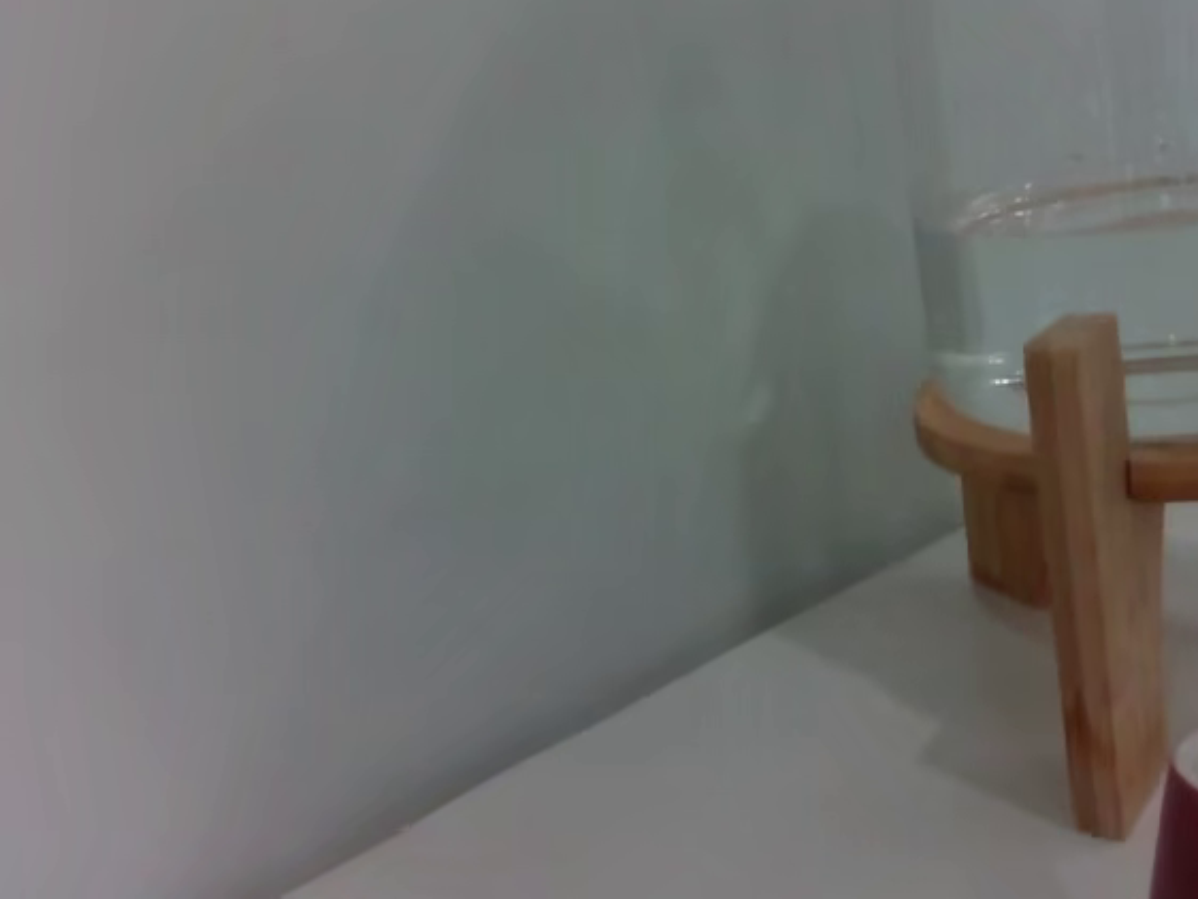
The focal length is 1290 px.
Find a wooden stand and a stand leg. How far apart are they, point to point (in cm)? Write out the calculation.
Wooden stand: at (1062, 503), depth ≈ 33.4 cm
Stand leg: at (1101, 535), depth ≈ 33.7 cm
Offset in the image plane ≈ 1.4 cm
Depth offset = 33.7 - 33.4 = 0.3 cm
Straight-line distance = sqrt(offset in the image plane^2 + depth offset^2) = sqrt(1.4^2 + 0.3^2) = 1.4 cm
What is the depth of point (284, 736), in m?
0.40
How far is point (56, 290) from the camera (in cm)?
34.5
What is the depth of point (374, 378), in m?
0.41
